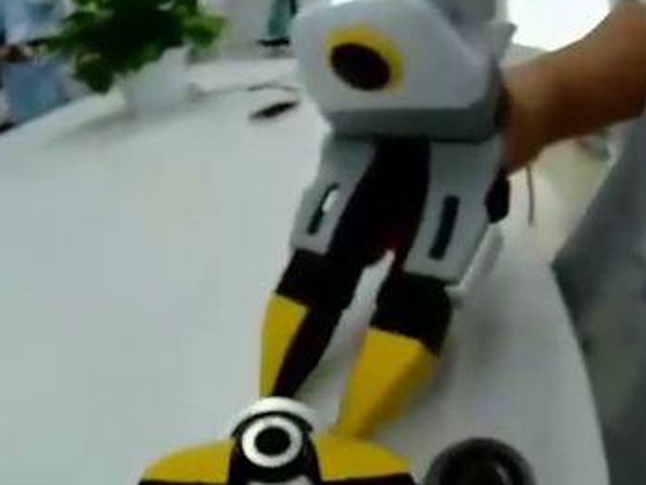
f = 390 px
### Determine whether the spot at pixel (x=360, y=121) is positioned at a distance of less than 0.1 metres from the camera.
no

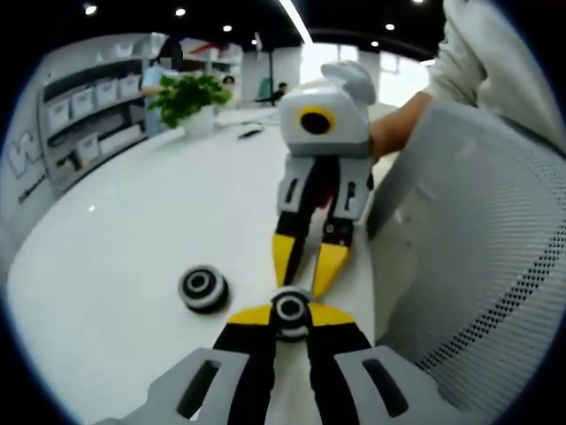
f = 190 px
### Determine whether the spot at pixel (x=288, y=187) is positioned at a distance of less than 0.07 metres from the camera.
no

